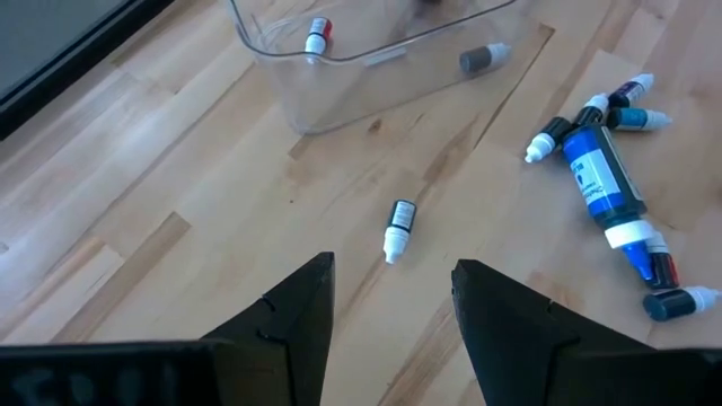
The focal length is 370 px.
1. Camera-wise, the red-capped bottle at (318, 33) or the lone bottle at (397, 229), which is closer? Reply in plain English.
Between the lone bottle at (397, 229) and the red-capped bottle at (318, 33), the nearer to the camera turns out to be the lone bottle.
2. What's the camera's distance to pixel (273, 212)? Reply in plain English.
The distance between the lens and pixel (273, 212) is 0.300 metres.
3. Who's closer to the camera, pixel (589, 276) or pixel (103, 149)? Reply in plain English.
When pixel (589, 276) and pixel (103, 149) are compared by distance to the camera, the closer is pixel (589, 276).
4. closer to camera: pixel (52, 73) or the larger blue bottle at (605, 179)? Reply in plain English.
Between pixel (52, 73) and the larger blue bottle at (605, 179), the one that comes first in depth is the larger blue bottle at (605, 179).
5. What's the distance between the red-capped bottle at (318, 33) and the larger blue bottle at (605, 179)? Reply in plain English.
A straight line from the red-capped bottle at (318, 33) to the larger blue bottle at (605, 179) would be 0.276 metres long.
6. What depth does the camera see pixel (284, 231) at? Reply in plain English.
Relative to the camera, pixel (284, 231) sits at a depth of 0.294 metres.
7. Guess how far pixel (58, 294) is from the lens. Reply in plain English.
From the lens, pixel (58, 294) is about 0.280 metres away.
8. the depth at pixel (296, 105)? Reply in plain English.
From the viewpoint of this photo, pixel (296, 105) is 0.339 metres away.
